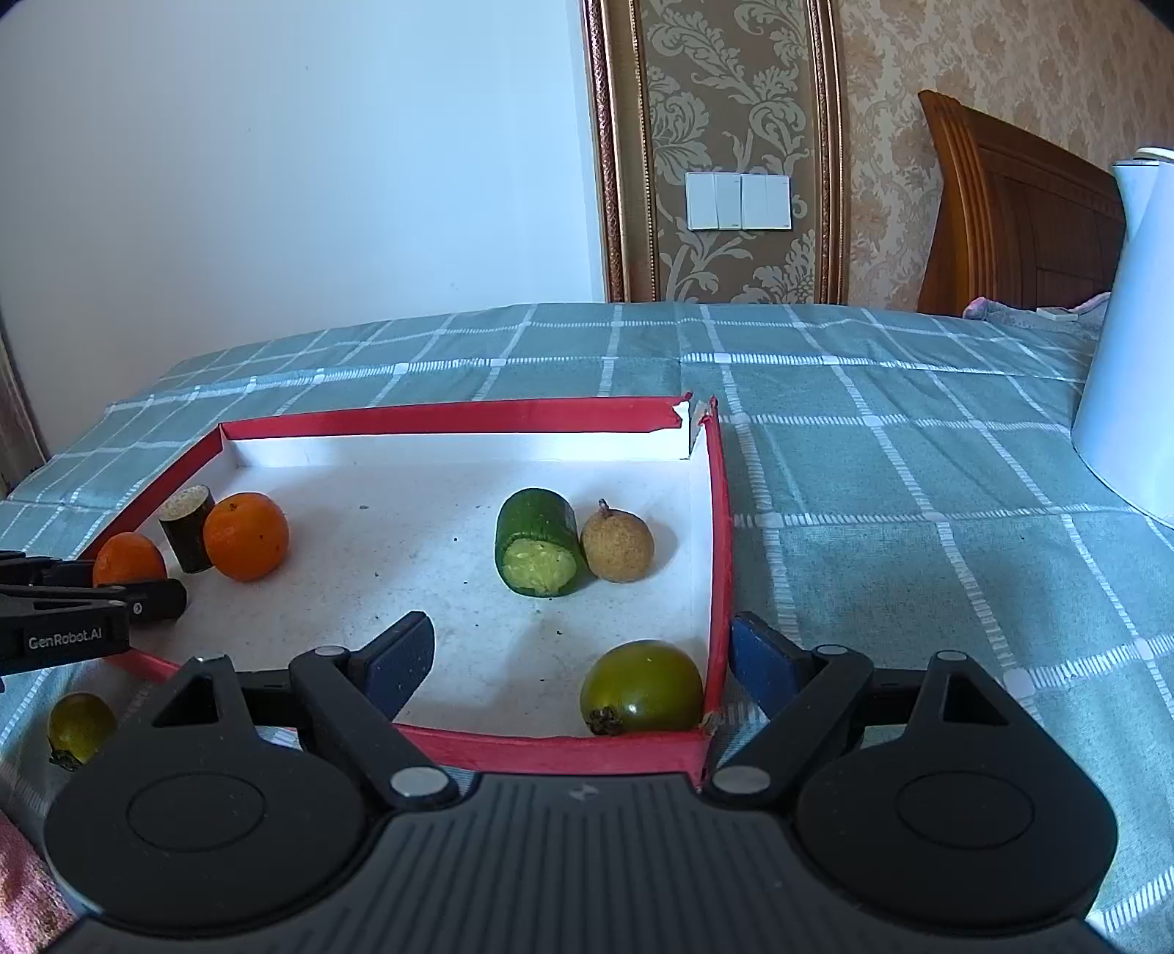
Query: In the OpenGL convention, where the camera looks down the negative z axis, which object has a z value nearer to zero, the longan or the green tomato near x=643, y=687?
Result: the green tomato
Query: Zoomed in at the top of this image and scrolling down, which of the longan or the green tomato near x=643, y=687 comes into view first?
Result: the longan
Query: Would an on-camera flash light the green tomato near x=643, y=687 more strongly than the longan?
Result: yes
